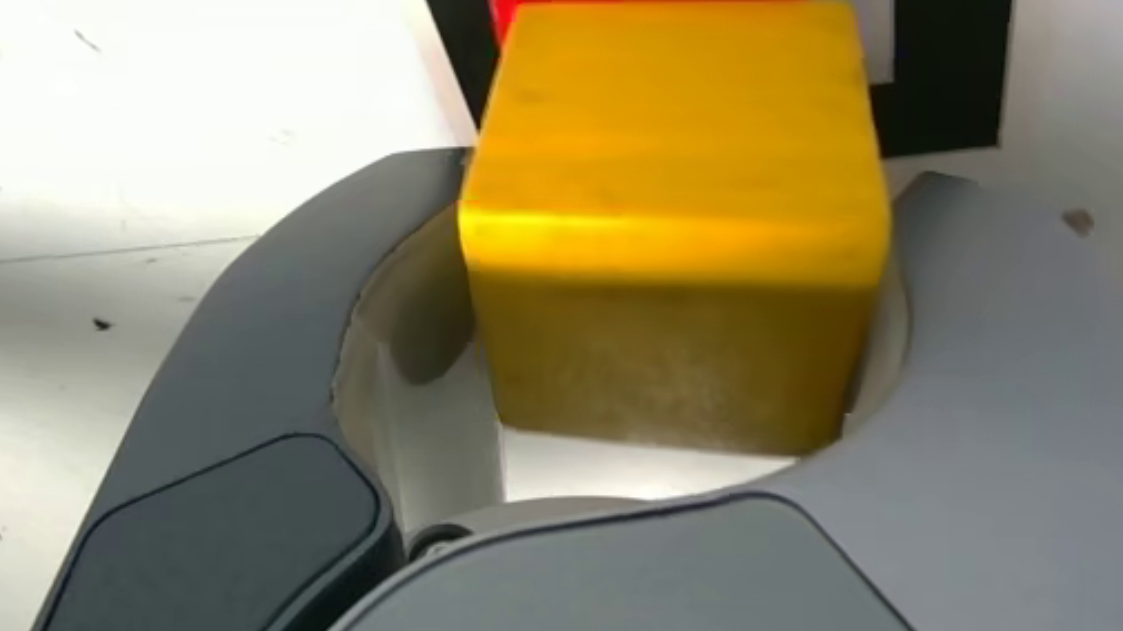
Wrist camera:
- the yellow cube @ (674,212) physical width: 4 centimeters
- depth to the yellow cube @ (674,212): 8 centimeters
